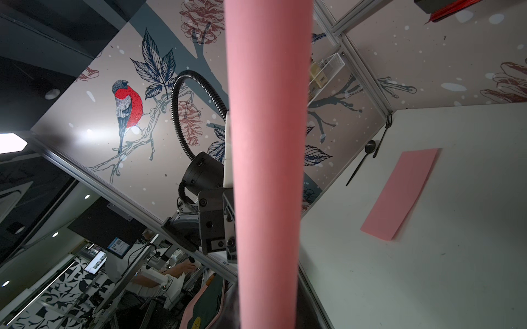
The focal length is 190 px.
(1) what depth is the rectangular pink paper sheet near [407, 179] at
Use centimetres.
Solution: That's 55.2 centimetres.
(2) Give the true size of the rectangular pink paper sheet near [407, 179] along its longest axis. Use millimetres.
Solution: About 301 millimetres.
